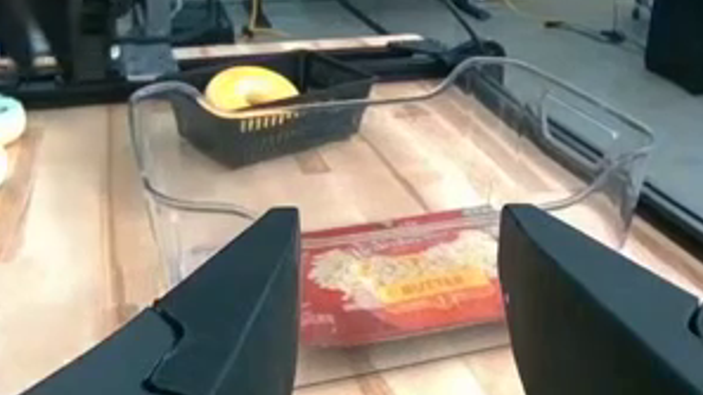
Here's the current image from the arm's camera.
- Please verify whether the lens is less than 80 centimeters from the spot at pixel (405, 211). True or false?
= true
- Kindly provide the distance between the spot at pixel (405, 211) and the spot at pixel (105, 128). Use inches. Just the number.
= 11.7
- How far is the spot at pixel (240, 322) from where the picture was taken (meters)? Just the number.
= 0.074
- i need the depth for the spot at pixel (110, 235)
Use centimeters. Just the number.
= 50.5
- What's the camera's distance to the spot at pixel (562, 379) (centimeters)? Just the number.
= 8.7
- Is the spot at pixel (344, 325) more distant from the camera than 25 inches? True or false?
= false
